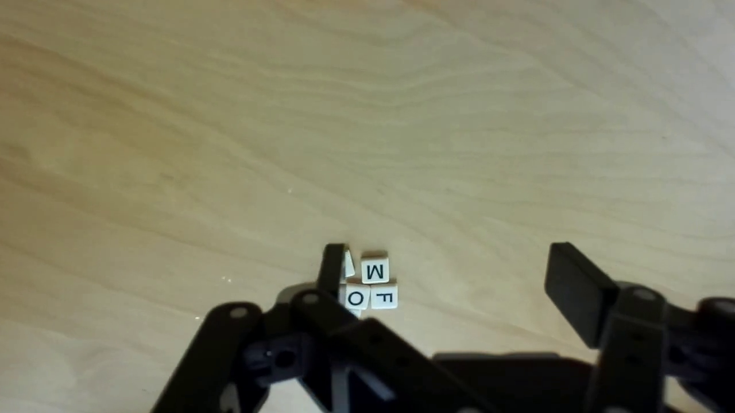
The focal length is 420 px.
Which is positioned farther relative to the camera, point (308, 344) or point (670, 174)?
point (670, 174)

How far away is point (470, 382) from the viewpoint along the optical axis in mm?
83

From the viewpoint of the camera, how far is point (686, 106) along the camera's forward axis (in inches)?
9.98

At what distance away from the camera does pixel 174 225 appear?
0.270 metres

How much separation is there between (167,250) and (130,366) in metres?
0.106

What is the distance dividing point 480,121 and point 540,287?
134mm

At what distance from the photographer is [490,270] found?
11.75 inches

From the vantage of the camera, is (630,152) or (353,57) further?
(630,152)

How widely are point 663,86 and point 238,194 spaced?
10.37 inches

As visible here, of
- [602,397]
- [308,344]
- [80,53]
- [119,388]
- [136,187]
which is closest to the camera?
[602,397]

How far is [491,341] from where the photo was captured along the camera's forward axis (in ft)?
1.062

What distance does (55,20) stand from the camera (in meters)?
0.219

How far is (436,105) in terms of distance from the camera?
25.0 centimetres

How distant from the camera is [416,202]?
0.274 meters

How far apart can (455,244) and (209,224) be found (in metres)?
0.163

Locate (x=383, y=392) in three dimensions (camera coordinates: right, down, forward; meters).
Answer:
(0.002, 0.035, 0.081)

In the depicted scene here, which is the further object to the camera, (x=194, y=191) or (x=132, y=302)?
(x=132, y=302)

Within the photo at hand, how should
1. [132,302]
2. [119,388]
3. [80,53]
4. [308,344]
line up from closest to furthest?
[308,344] < [80,53] < [132,302] < [119,388]

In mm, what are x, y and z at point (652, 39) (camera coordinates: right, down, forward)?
(158, -96, 237)

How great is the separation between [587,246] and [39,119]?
0.352 meters

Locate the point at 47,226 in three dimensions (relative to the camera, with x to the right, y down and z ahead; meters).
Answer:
(-0.203, 0.011, 0.266)

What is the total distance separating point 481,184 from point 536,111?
5.5 cm

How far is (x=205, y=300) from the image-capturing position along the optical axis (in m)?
0.293
